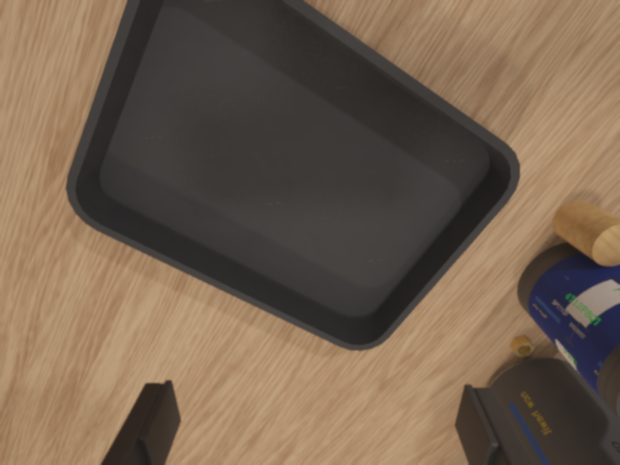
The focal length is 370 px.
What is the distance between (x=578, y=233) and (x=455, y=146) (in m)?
0.086

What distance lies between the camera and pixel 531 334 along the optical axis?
0.896 feet

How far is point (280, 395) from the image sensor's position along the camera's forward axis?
29.8cm

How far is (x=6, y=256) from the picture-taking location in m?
0.245

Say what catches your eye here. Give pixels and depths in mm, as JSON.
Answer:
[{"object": "cylinder", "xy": [589, 231], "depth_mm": 205}, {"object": "nut", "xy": [522, 350], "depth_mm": 276}, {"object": "tray", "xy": [284, 164], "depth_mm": 216}]

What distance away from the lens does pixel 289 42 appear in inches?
7.47

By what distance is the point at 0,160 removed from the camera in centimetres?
21.8

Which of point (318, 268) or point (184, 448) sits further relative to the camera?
point (184, 448)

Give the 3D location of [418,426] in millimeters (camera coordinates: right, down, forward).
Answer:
(92, 164, 314)

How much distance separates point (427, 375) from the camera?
0.290 meters

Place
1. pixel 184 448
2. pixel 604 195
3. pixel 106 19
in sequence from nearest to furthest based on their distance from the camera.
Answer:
pixel 106 19 → pixel 604 195 → pixel 184 448

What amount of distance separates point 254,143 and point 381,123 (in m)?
0.072

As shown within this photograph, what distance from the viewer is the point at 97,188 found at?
21.8 centimetres

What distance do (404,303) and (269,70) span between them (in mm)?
157

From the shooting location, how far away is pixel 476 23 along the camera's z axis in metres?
0.189

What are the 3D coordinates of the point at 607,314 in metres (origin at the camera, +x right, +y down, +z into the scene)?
(0.150, 0.041, 0.188)

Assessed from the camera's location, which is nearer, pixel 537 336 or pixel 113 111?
pixel 113 111

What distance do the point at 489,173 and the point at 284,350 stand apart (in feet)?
0.606
